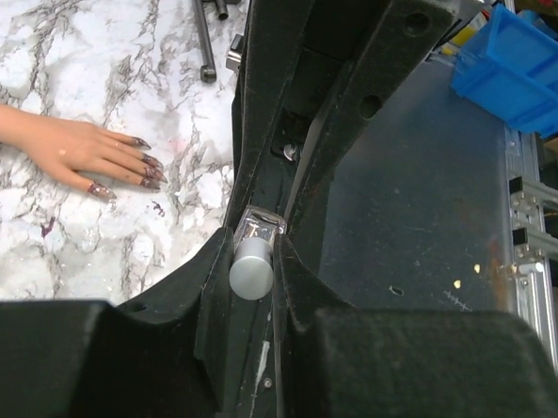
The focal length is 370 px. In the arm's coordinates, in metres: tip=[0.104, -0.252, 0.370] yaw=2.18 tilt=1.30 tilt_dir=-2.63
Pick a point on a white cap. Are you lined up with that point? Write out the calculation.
White cap: pixel (250, 274)
Where the gripper would land, going straight down: (173, 319)
Error right in the picture ≈ -0.006 m, after correcting for the viewing angle (in raw pixels, the point is right of the landing spot)
Error up in the picture ≈ -0.018 m, after correcting for the viewing angle (in raw pixels, the point is above the landing spot)
Picture right, in the arm's axes = (cos(yaw), sin(yaw)) = (cos(2.18), sin(2.18)) = (-0.572, 0.820)
Picture up, in the arm's axes = (-sin(yaw), cos(yaw)) = (-0.820, -0.572)
Move = error right * picture right + error up * picture up = -0.006 * (-0.572, 0.820) + (-0.018) * (-0.820, -0.572) = (0.018, 0.005) m
New position = tip + move = (0.104, -0.252) + (0.018, 0.005) = (0.122, -0.247) m
Distance to move = sqrt(0.018^2 + 0.005^2) = 0.019 m
Lined up (within 0.02 m)? 0.019 < 0.02, so yes
